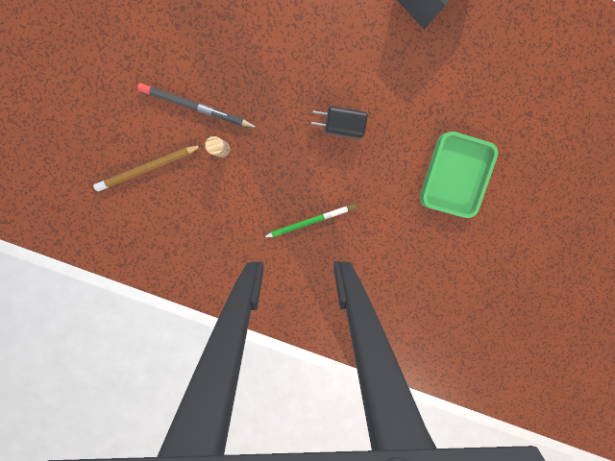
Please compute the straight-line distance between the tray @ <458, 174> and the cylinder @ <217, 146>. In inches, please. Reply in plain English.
11.8 inches or so.
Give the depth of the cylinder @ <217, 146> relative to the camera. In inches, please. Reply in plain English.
About 13.4 inches from the camera.
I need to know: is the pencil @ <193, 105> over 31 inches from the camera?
no
